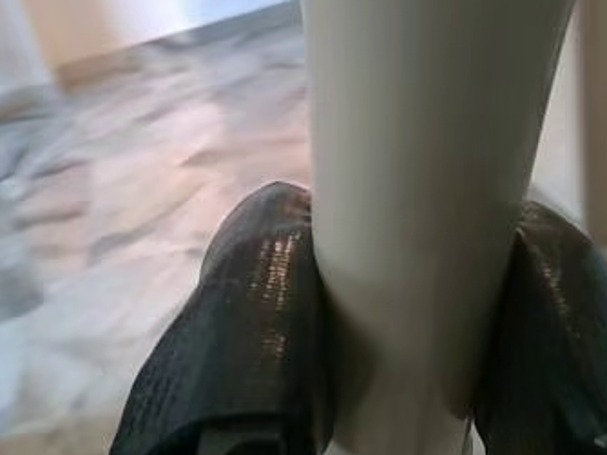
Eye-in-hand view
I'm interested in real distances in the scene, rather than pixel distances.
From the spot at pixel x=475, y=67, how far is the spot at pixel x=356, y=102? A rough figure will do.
1 cm

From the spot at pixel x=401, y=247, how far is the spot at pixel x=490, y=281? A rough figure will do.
1 cm

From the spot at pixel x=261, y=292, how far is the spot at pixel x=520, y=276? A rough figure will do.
3 cm

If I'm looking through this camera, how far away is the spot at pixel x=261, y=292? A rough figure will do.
7 cm

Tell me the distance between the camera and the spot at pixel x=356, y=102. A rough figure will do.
6 cm

